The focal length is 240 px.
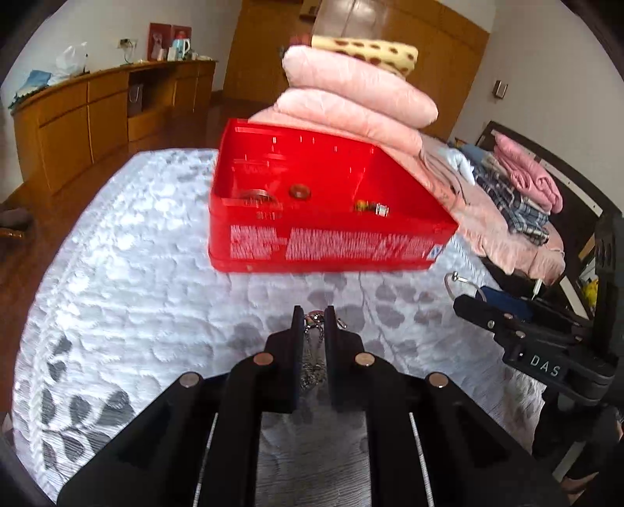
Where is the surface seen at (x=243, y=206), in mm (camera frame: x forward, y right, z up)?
(149, -46, 32)

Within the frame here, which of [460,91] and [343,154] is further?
[460,91]

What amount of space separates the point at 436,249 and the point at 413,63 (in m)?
0.98

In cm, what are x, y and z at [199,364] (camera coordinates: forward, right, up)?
(13.1, -7.4, -7.0)

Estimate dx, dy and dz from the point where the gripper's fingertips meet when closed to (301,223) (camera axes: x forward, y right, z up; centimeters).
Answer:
(4.0, -0.9, 5.9)

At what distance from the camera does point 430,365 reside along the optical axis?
0.568ft

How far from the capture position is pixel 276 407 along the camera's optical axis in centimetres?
6.1

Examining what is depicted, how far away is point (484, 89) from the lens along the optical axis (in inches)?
77.15

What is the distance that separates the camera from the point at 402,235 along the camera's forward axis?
20.8 centimetres

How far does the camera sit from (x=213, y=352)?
0.460 feet

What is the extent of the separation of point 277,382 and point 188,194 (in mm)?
257

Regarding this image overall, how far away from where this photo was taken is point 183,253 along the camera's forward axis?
0.19 metres

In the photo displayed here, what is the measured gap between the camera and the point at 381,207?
0.28m

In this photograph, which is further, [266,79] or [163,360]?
[266,79]

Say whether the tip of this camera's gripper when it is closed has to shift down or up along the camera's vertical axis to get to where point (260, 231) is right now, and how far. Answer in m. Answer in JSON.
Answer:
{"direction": "up", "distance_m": 0.053}

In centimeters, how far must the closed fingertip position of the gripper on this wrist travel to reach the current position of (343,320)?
6.5

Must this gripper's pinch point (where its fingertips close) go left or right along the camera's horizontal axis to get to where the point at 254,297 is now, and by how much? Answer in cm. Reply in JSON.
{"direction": "left", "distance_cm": 4.6}

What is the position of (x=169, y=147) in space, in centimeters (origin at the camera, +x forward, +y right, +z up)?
(136.0, -103.0, 78.1)

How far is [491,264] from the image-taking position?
0.90 m

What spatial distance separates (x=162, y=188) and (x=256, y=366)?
0.902 feet

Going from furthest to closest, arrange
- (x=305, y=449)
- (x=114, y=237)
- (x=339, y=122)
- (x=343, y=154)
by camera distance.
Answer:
1. (x=339, y=122)
2. (x=343, y=154)
3. (x=114, y=237)
4. (x=305, y=449)

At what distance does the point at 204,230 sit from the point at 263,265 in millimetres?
79

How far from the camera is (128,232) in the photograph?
18.6 centimetres

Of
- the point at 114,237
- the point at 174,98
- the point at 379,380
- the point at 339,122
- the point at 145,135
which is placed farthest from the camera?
the point at 174,98

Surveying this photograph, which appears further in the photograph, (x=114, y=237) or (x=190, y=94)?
(x=190, y=94)

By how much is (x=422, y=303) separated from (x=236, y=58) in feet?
14.09

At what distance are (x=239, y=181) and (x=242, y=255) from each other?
16.4 centimetres
